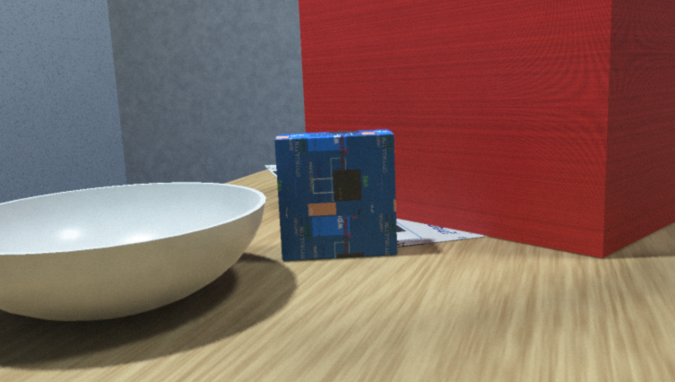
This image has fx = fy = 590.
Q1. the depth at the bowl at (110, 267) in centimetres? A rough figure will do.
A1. around 26 cm

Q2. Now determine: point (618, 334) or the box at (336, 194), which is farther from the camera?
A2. the box at (336, 194)

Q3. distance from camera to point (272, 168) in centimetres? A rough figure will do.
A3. around 86 cm

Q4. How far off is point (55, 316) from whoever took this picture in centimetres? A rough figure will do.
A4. around 29 cm

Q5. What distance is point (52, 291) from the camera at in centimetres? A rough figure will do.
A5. around 27 cm

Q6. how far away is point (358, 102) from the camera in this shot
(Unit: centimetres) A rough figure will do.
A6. around 52 cm

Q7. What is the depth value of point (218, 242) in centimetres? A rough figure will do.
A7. around 30 cm

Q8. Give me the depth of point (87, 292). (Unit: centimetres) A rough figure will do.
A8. around 27 cm

